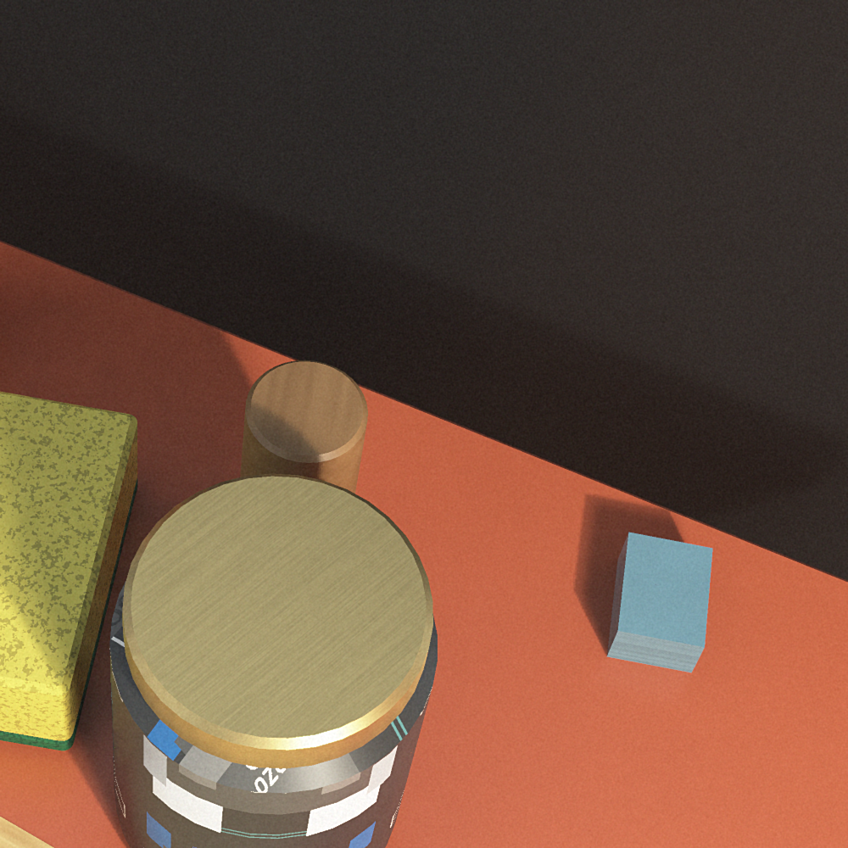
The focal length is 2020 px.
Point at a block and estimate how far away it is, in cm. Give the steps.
Location: (661, 602)
Opposite edges: (654, 665), (668, 540)
Size in the image = √((668 - 654)² + (665 - 540)²) = 126 px
Actual size ≈ 3.9 cm
Depth = focal length · actual size / size in the image = 2020 · 3.9 / 126 = 62.5 cm
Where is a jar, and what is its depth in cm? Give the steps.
Location: (269, 670)
Opposite edges: (110, 661), (437, 661)
Size in the image = 437 - 110 = 327 px
Actual size ≈ 8.1 cm
Depth = focal length · actual size / size in the image = 2020 · 8.1 / 327 = 50.0 cm
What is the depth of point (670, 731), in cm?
61.6
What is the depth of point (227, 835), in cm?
51.2
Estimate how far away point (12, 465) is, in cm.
59.3
